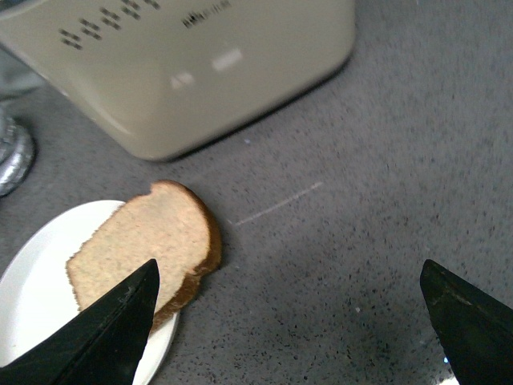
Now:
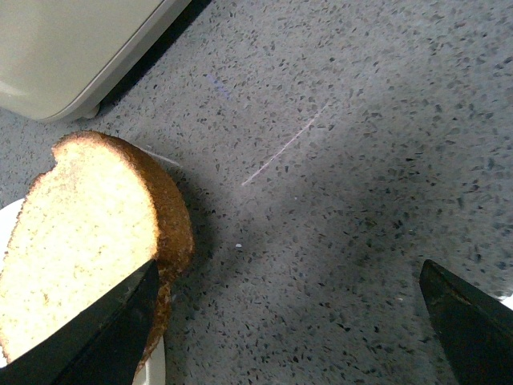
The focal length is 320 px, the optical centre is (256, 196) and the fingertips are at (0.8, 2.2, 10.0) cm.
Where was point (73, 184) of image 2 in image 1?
[158, 207]
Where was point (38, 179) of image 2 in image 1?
[135, 196]
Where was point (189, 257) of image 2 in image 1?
[216, 266]
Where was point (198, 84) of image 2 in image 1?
[238, 168]
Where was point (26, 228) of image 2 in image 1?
[116, 221]
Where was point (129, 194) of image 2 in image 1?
[194, 225]
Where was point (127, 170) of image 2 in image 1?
[197, 213]
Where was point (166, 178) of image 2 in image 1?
[214, 222]
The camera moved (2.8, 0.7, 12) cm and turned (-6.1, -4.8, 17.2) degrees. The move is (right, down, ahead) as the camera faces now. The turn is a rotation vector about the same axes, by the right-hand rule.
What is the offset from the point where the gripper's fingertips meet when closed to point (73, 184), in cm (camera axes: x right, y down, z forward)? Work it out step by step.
In image 1: (158, 207)
Lens distortion: small
With the camera's turn undone = (158, 207) rotated by (6.1, 4.8, -17.2) degrees = (189, 197)
Parallax in x = 189 - 73 = 116 px
Pixels from centre = 189 - 256 = -67 px
Depth = (focal length · move right - pixels from centre · move ahead) / parallax = (320 · 2.8 - (-67) · 12) / 116 = (896 - (-804)) / 116 = 1700 / 116 = 14.7 cm
Right of the camera = (x - centre x) · depth / focal length = (73 - 256) · 14.7 / 320 = -8.4 cm
Down from the camera = (y - centre y) · depth / focal length = (184 - 196) · 14.7 / 320 = -0.6 cm
From the fingertips = (right, down, depth) - fingertips = (-8.4, -0.6, 14.7) - (0.8, 2.2, 10.0) = (-9.2, -2.8, 4.7) cm
Between the fingers? no
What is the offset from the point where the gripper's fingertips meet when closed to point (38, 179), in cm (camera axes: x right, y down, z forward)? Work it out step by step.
In image 1: (135, 196)
Lens distortion: small
With the camera's turn undone = (135, 196) rotated by (6.1, 4.8, -17.2) degrees = (165, 194)
Parallax in x = 165 - 38 = 127 px
Pixels from centre = 165 - 256 = -91 px
Depth = (focal length · move right - pixels from centre · move ahead) / parallax = (320 · 2.8 - (-91) · 12) / 127 = (896 - (-1092)) / 127 = 1988 / 127 = 15.7 cm
Right of the camera ≈ -10.9 cm
Down from the camera ≈ -0.8 cm
From the fingertips = (right, down, depth) - fingertips = (-10.9, -0.8, 15.7) - (0.8, 2.2, 10.0) = (-11.7, -3.0, 5.7) cm
Between the fingers? no
